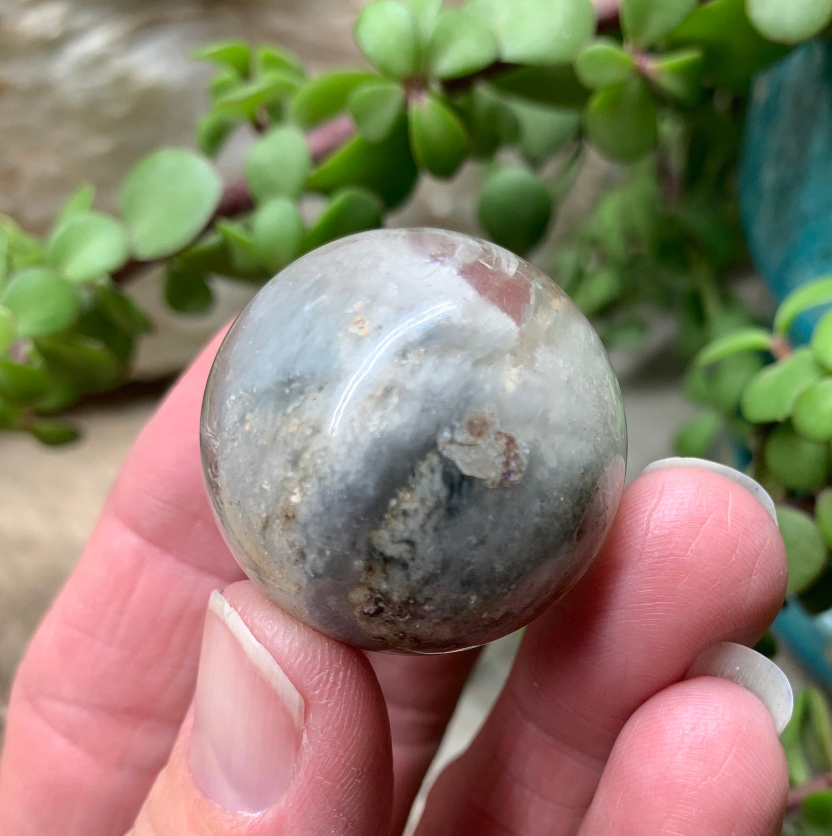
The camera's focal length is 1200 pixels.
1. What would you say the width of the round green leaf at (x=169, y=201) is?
1.3 cm
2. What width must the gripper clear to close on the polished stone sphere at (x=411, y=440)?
3.4 cm
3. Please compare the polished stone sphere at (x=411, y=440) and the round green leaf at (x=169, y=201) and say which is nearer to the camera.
the polished stone sphere
